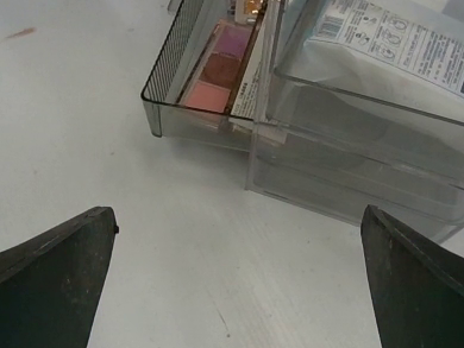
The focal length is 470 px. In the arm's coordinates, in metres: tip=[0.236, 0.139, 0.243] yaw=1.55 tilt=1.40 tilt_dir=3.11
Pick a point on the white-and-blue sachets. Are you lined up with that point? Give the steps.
White-and-blue sachets: at (400, 43)
Where the gripper would land, going straight down: (218, 340)
Error right in the picture ≈ 0.101 m
Error up in the picture ≈ 0.150 m
Picture right, in the arm's axes = (cos(yaw), sin(yaw)) = (cos(1.55), sin(1.55)) = (0.021, 1.000)
Picture up, in the arm's axes = (-sin(yaw), cos(yaw)) = (-1.000, 0.021)
Move = error right × picture right + error up × picture up = 0.101 × (0.021, 1.000) + 0.150 × (-1.000, 0.021) = (-0.148, 0.104) m
New position = tip + move = (0.236, 0.139) + (-0.148, 0.104) = (0.088, 0.243) m
Length of the move = √((-0.148)² + 0.104²) = 0.181 m
Lined up (within 0.02 m)? 0.181 ≥ 0.02, so no
